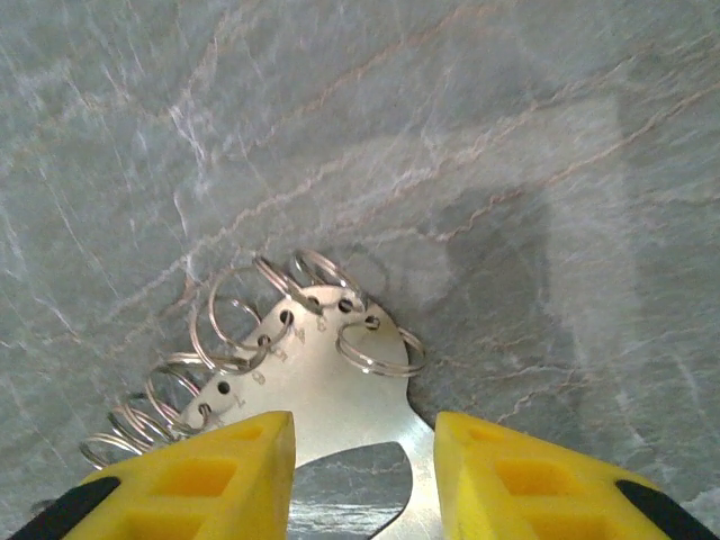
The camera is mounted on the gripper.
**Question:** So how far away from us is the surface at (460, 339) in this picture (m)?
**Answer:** 0.113 meters or so.

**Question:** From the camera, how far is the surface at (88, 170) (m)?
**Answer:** The camera is 0.139 meters from the surface at (88, 170).

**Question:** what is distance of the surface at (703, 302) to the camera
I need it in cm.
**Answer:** Close to 9.9 centimeters.

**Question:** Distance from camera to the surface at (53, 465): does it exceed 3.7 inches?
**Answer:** Yes

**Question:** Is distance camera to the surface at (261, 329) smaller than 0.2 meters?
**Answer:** Yes

